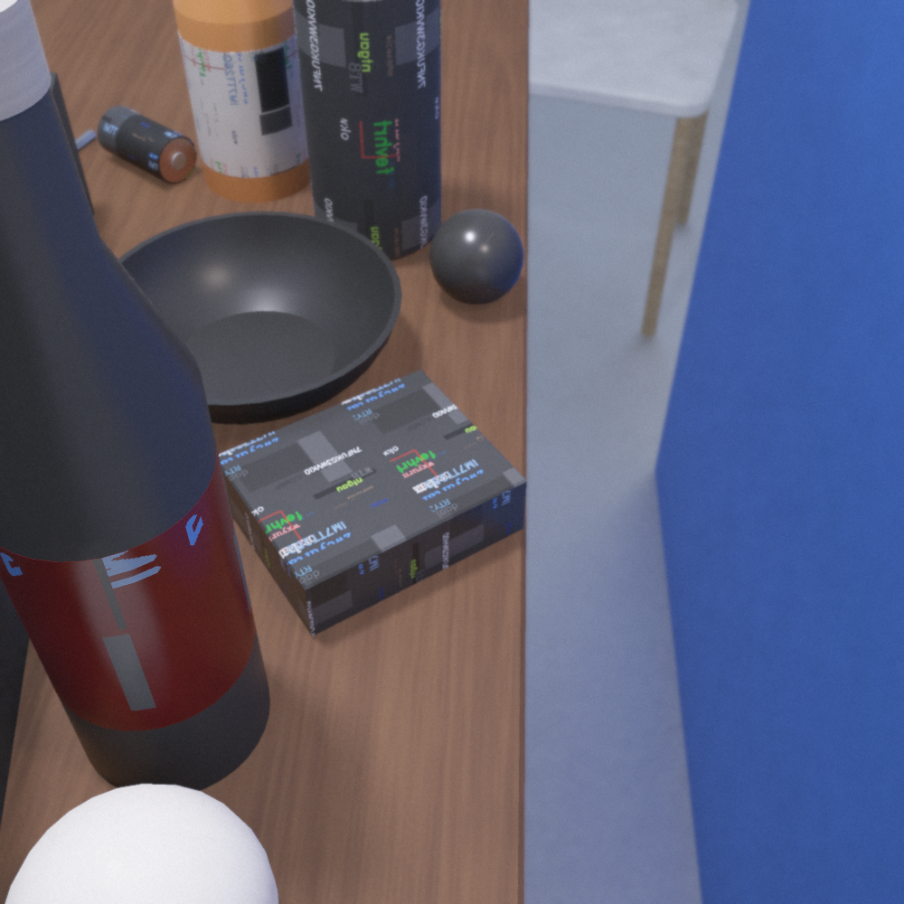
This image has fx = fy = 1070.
Query: Tell me if the ball at <476, 256> is beyond 20cm from the camera. Write 1 for yes and 0 for no.
Result: 1
Query: Which has the larger distance to the camera, the bowl at <270, 307> or the box at <371, 498>? Reply in plain English.
Result: Of the bowl at <270, 307> and the box at <371, 498>, the more remote from the camera is the bowl.
Query: Estimate the camera's range to the battery at <146, 145>. Reply in plain English.
Result: The camera is separated from the battery at <146, 145> by 55cm.
Query: How far is the spot at <286, 805> from me, looking through this camera? Reply in plain English.
Result: The range from the camera to the spot at <286, 805> is 32cm.
